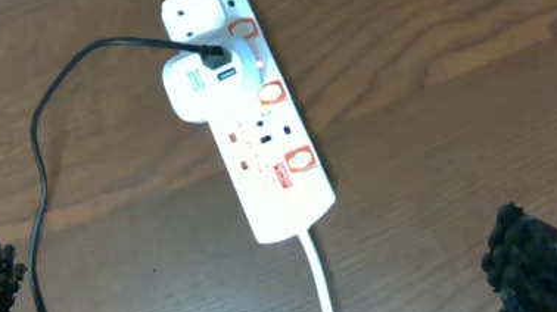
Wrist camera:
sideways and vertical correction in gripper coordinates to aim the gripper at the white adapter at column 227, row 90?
left: 0.4 cm and down: 6.9 cm
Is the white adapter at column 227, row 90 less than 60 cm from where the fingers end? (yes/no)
yes
